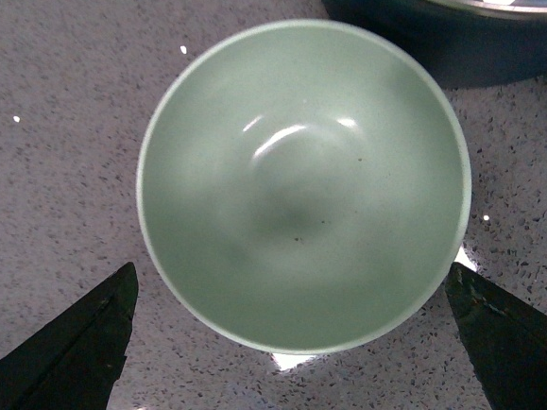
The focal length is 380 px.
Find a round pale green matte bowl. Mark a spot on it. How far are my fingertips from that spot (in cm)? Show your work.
Where the fingertips would meet: pixel (282, 272), depth ≈ 10.0 cm
Round pale green matte bowl: pixel (303, 173), depth ≈ 19.3 cm
Ahead = object depth − fingertip depth = 19.3 − 10.0 = 9.3 cm
Right of the fingertips ≈ 1.8 cm
Down from the fingertips ≈ -3.0 cm
Distance = √(ahead² + right² + down²) = √(9.3² + 1.8² + (-3.0)²) = 9.9 cm
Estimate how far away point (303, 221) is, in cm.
19.2
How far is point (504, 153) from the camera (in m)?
0.177
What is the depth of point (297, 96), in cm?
18.3
